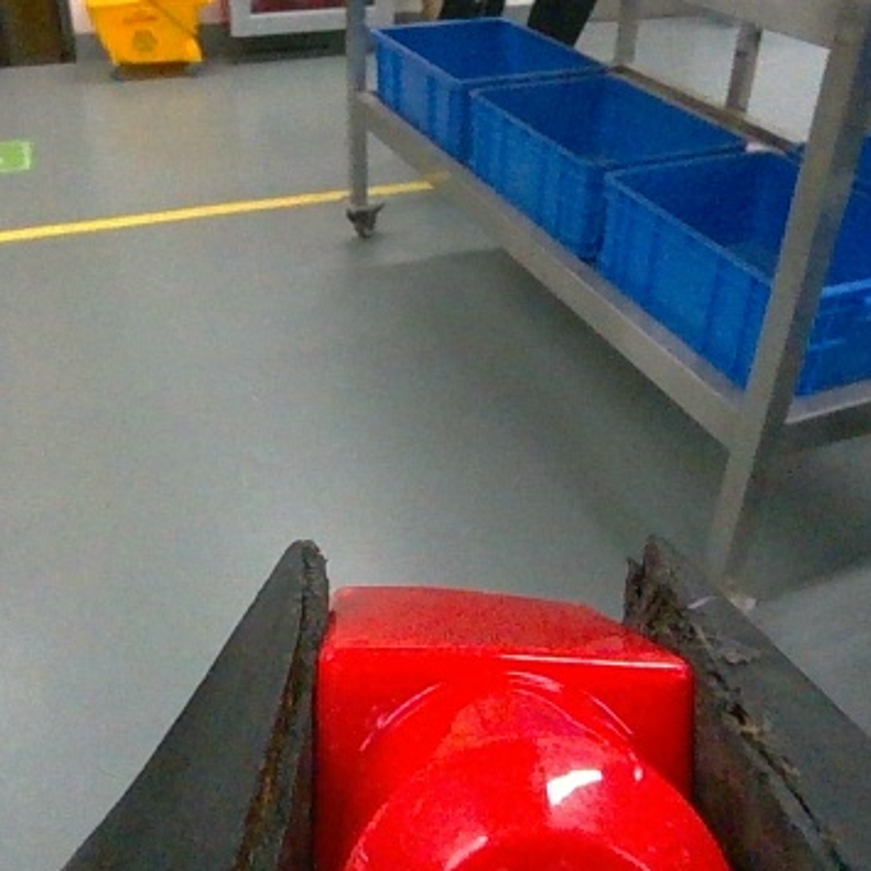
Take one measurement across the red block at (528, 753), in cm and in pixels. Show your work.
Actual size: about 3.1 cm
Opposite edges: (317, 753), (690, 753)
Size in the image = 690 - 317 = 373 px
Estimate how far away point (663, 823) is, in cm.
6.6
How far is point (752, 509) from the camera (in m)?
1.260
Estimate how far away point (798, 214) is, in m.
1.060
